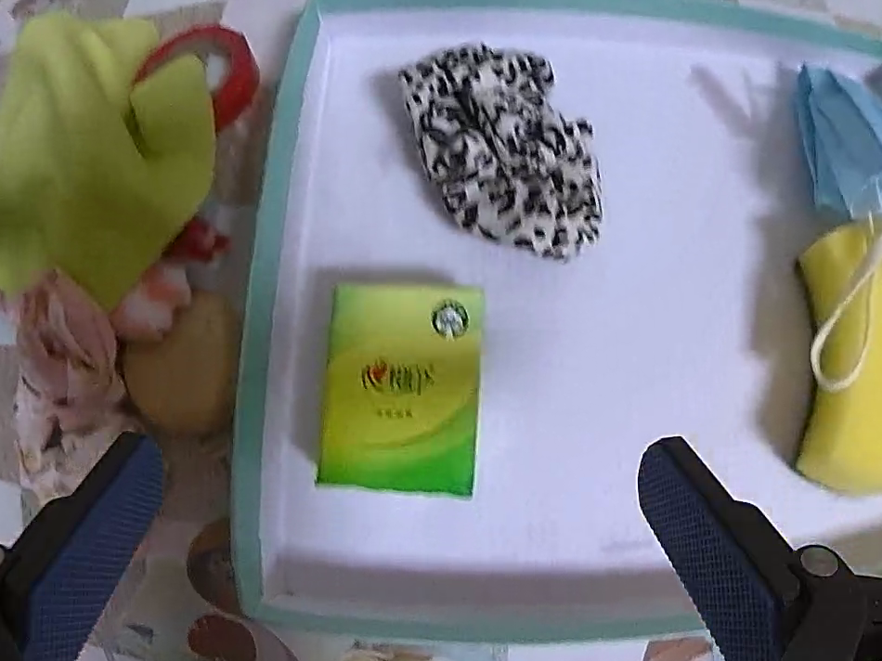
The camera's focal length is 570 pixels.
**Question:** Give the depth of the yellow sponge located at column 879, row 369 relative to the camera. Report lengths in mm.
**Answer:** around 142 millimeters

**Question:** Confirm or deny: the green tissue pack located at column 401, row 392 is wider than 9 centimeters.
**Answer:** no

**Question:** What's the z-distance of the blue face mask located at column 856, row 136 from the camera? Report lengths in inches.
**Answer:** around 6.5 inches

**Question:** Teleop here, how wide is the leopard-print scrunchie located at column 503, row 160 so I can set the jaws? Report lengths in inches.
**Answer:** around 2.4 inches

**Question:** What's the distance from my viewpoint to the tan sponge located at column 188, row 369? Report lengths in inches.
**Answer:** around 7.3 inches

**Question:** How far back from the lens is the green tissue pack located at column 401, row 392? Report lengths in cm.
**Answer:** around 16.6 centimeters

